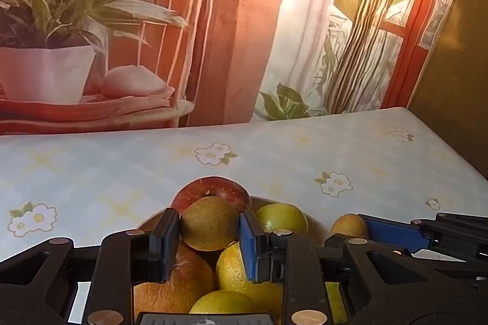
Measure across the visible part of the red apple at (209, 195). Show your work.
True size ≈ 5.3 cm
Opposite edges: (175, 196), (248, 194)
Apparent size = √((248 − 175)² + (196 − 194)²) = 73 px
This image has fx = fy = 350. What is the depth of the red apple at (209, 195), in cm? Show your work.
Distance from the camera = focal length × true size / apparent size = 350 × 5.3 / 73 = 25.4 cm
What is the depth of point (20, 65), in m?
0.391
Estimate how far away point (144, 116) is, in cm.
48.9
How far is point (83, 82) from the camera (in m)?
0.428
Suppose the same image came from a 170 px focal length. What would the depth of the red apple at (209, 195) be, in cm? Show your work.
Distance from the camera = focal length × true size / apparent size = 170 × 5.3 / 73 = 12.3 cm
